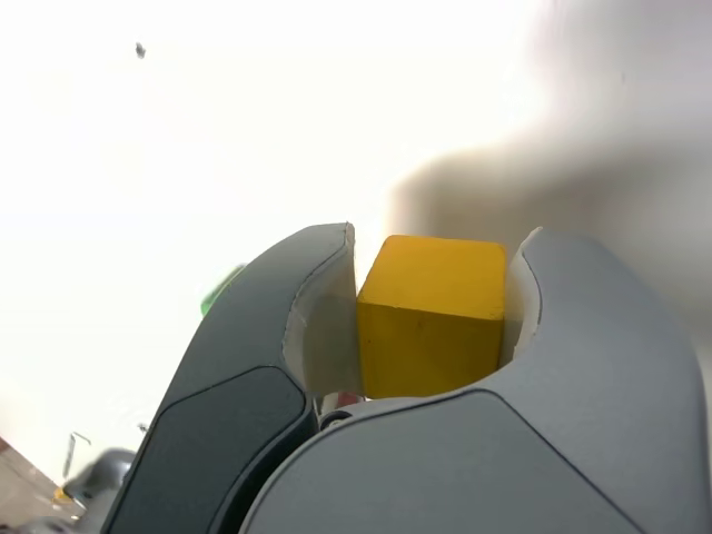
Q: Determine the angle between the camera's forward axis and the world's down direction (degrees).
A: 36 degrees.
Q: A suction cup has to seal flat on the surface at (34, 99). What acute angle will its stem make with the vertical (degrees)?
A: 0 degrees.
